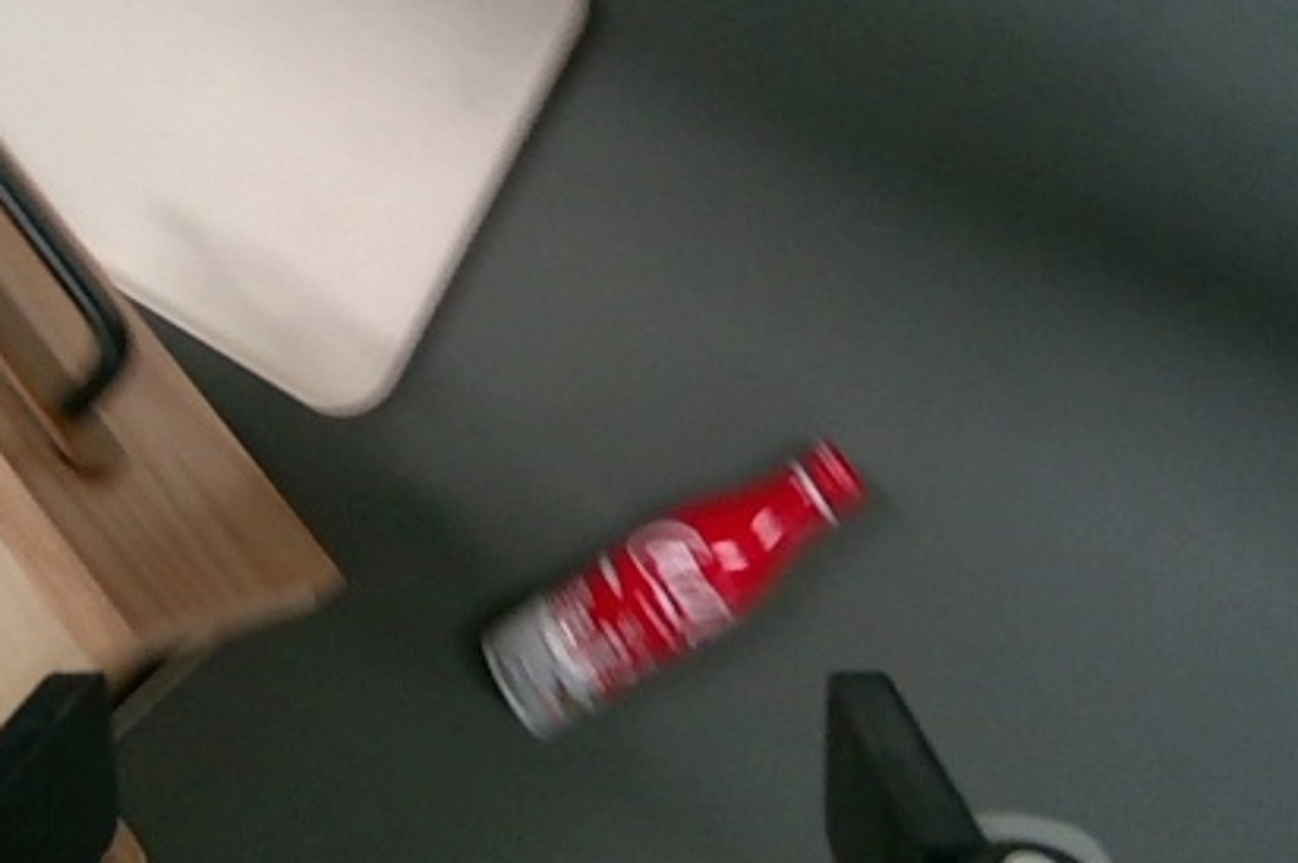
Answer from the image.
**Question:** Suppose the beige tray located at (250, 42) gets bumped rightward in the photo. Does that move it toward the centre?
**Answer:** yes

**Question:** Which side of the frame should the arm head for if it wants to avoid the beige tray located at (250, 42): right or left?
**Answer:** right

